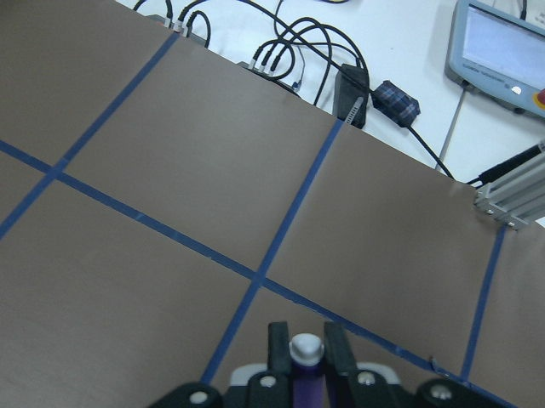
estimated 3D distance, the spot at pixel [191, 351] to the spot at pixel [171, 121] - 26 centimeters.
depth of the spot at pixel [175, 337] - 37 centimeters.
depth at the spot at pixel [171, 121] - 46 centimeters.
